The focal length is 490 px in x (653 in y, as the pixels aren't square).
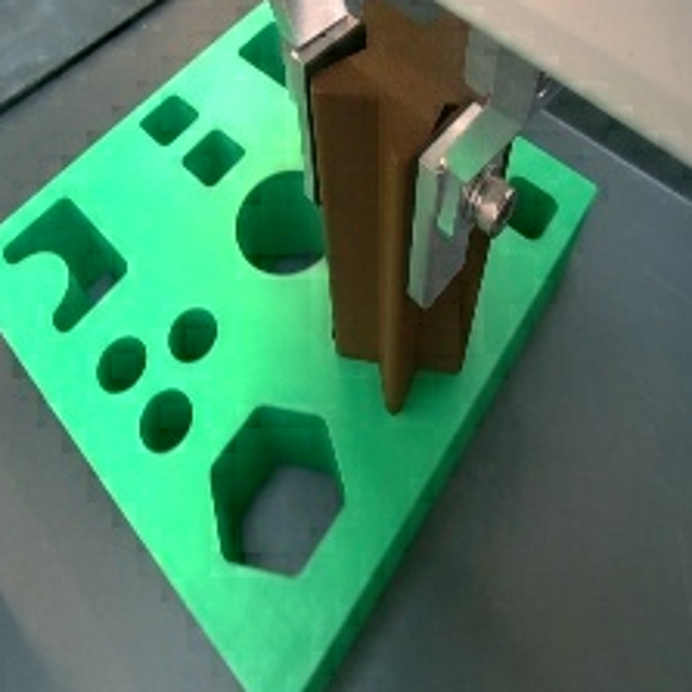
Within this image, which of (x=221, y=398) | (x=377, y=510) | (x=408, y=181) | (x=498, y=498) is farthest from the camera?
(x=498, y=498)

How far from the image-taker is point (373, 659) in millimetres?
203

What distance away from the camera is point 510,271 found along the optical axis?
220 millimetres

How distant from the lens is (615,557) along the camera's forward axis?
0.215 meters

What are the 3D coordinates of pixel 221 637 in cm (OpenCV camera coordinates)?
(-4.2, 7.3, 16.4)

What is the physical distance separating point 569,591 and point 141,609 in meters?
0.188

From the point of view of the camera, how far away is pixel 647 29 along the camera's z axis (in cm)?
6.2

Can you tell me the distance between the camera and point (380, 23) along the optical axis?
13.3 centimetres

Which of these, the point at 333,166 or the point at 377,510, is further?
the point at 377,510

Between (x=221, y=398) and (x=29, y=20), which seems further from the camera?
(x=29, y=20)

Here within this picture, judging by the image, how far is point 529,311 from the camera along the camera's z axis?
0.710 ft

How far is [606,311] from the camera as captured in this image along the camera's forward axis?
0.872ft

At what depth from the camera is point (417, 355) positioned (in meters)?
0.188

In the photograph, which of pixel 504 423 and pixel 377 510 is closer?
pixel 377 510

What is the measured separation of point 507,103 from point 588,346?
0.634ft

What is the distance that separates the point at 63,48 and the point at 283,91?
0.725 feet

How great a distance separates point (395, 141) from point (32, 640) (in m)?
0.223

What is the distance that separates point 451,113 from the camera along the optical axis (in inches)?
4.63

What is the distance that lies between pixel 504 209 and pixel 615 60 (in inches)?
1.60

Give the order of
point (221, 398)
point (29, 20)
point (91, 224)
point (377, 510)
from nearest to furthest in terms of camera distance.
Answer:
point (377, 510), point (221, 398), point (91, 224), point (29, 20)

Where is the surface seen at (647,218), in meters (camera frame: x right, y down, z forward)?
(0.184, -0.059, 0.291)

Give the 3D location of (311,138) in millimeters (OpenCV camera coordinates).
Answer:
(-10, -45, 137)

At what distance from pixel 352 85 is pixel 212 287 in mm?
124
